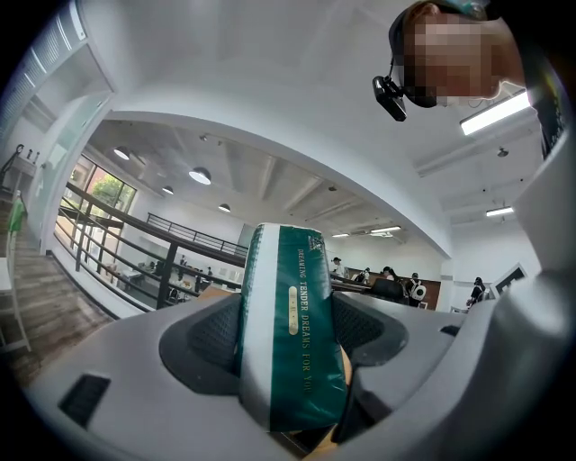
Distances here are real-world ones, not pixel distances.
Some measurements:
**Question:** How far does the spot at pixel (246, 209) sit from the spot at pixel (302, 130)?
**Answer:** 606 cm

**Question:** What depth would a depth sensor at the camera report for the spot at pixel (302, 130)?
**Answer:** 140 cm

**Question:** Which of these is closer to the viewer: the spot at pixel (212, 122) or the spot at pixel (381, 230)?
**Answer:** The spot at pixel (212, 122)

**Question:** depth from camera for the spot at pixel (246, 209)
**Answer:** 698 cm

**Question:** How far does the spot at pixel (232, 243) lie from the point of view of this shot?
**Answer:** 684 cm

